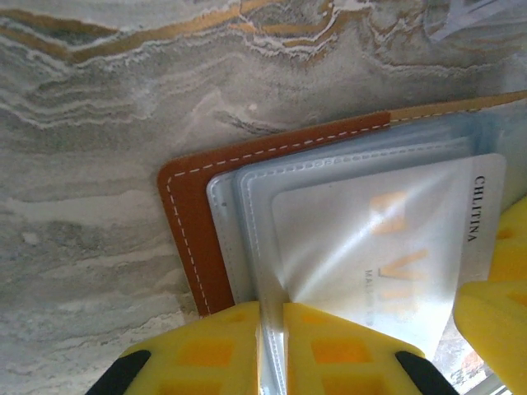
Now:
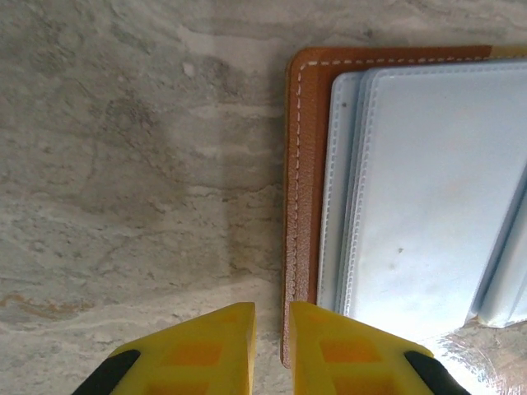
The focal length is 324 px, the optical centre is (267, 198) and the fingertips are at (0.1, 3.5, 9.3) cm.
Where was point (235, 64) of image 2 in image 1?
[89, 222]
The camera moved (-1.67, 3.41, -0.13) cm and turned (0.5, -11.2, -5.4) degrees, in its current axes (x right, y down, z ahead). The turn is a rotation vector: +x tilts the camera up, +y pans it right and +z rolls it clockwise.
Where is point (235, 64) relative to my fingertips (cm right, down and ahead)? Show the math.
Match in image 1: (89, 222)
Lens distortion: small
Corrected for the turn = (89, 222) rotated by (-0.5, 11.2, 5.4) degrees = (163, 210)
Shift in y = 210 − 64 = 146 px
Pixels from centre = 210 − 198 = 12 px
Depth = (focal length × move down − pixels from centre × move ahead) / shift = (324 × 3.41 − 12 × (-0.13)) / 146 = (1104.84 − (-1.56)) / 146 = 1106.4 / 146 = 7.6 cm
Right of the camera = (x − centre x) × depth / focal length = (235 − 267) × 7.6 / 324 = -0.8 cm
Down from the camera = (y − centre y) × depth / focal length = (64 − 198) × 7.6 / 324 = -3.1 cm
Offset = (right, down, depth) − fingertips = (-0.8, -3.1, 7.6) − (0.1, 3.5, 9.3) = (-0.9, -6.6, -1.7) cm
Between the fingers? no
